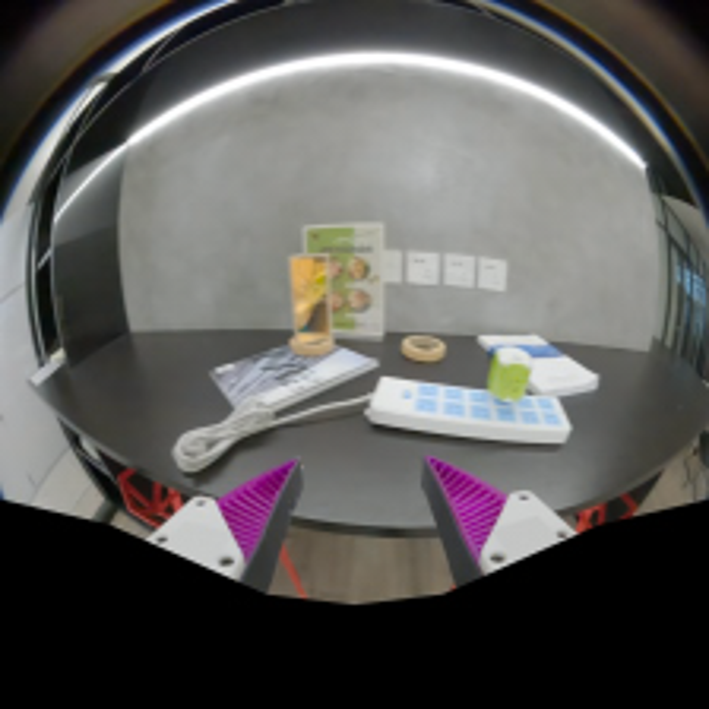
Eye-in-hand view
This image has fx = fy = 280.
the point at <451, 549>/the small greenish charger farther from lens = the small greenish charger
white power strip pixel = <466, 409>
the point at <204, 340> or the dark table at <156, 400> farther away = the point at <204, 340>
